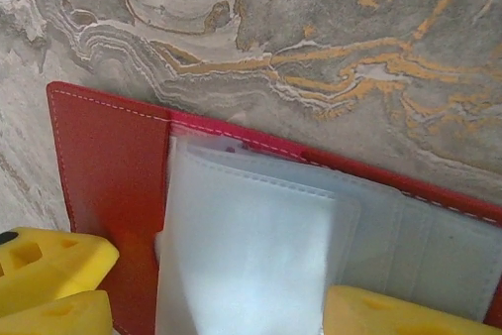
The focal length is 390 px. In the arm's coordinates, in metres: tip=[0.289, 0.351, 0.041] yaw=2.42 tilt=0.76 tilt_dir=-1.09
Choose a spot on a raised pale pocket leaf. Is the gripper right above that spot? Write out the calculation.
Raised pale pocket leaf: pixel (248, 269)
Spot straight below the gripper: (248, 286)
Error right in the image ≈ 0.000 m
Error up in the image ≈ 0.005 m
Image right, in the arm's axes = (cos(yaw), sin(yaw)) = (cos(2.42), sin(2.42)) = (-0.751, 0.661)
Image up, in the arm's axes = (-sin(yaw), cos(yaw)) = (-0.661, -0.751)
Move = error right · image right + error up · image up = 0.000 · (-0.751, 0.661) + 0.005 · (-0.661, -0.751) = (-0.003, -0.004) m
Target = tip + move = (0.289, 0.351) + (-0.003, -0.004) = (0.286, 0.347) m
Distance to move = √((-0.003)² + (-0.004)²) = 0.005 m
Lined up (within 0.02 m)? 0.005 < 0.02, so yes
